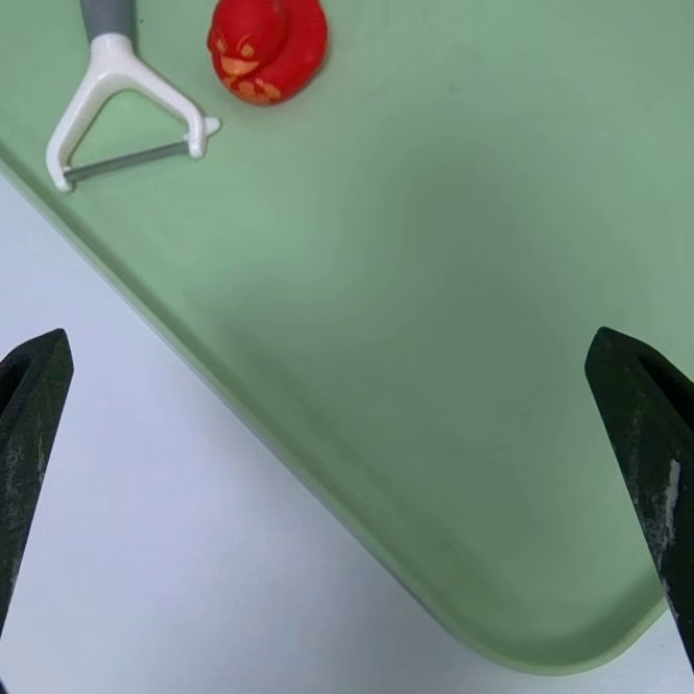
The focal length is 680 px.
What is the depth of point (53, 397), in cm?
11.2
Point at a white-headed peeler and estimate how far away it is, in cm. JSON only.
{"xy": [117, 71], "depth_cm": 27.0}
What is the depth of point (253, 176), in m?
0.26
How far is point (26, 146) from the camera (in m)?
0.29
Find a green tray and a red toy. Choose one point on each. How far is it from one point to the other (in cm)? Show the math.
Green tray: pixel (548, 170), depth ≈ 23.8 cm
Red toy: pixel (269, 32), depth ≈ 23.3 cm
Difference in the image plane ≈ 10.9 cm
Depth difference = 23.8 - 23.3 = 0.5 cm
Distance = sqrt(difference in the image plane^2 + depth difference^2) = sqrt(10.9^2 + 0.5^2) = 10.9 cm
